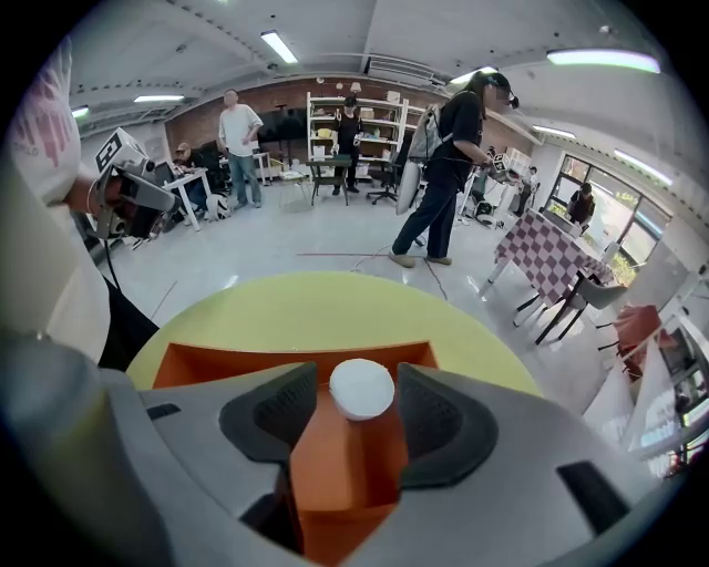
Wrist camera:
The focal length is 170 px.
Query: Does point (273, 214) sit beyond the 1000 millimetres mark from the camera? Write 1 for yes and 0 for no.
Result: 1
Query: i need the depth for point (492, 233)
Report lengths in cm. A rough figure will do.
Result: Close to 231 centimetres.
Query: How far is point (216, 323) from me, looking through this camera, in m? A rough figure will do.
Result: Around 0.19 metres.
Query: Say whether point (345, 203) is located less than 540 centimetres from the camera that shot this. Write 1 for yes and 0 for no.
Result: 1
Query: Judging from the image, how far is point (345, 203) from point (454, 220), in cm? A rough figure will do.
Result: Looks like 185 centimetres.
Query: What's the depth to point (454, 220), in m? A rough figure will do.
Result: Point (454, 220) sits about 2.44 metres away.
